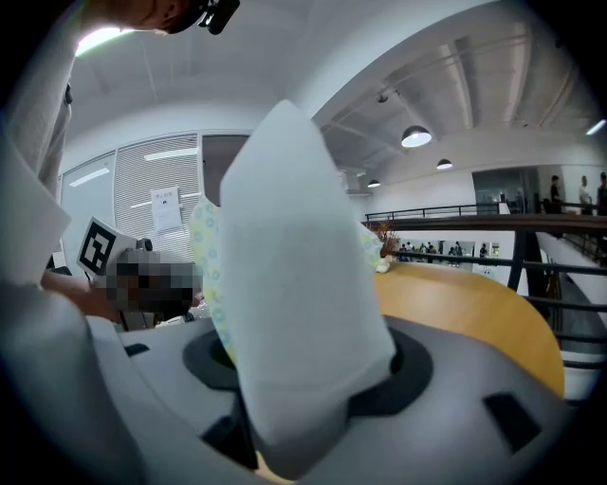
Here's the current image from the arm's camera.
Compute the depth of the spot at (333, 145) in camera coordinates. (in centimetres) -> It's 350.7 centimetres away.
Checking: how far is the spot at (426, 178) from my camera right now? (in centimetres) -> Estimated at 336.9 centimetres.
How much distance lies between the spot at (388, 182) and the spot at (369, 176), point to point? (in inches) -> Around 31.4 inches.
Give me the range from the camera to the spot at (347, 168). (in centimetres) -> It's about 378.2 centimetres away.
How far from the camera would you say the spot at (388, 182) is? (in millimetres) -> Roughly 4486 millimetres from the viewpoint.
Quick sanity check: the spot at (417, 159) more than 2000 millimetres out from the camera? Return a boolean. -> true
